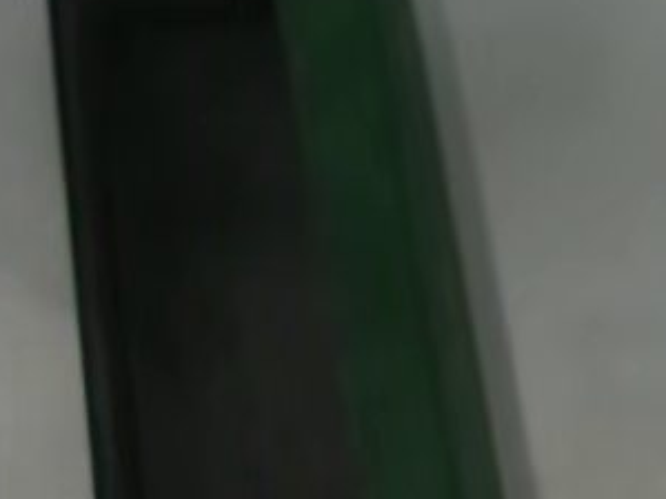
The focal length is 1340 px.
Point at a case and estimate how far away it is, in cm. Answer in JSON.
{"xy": [220, 320], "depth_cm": 30.3}
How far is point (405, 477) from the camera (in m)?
0.225
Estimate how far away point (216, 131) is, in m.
0.316
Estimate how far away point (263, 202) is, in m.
0.313
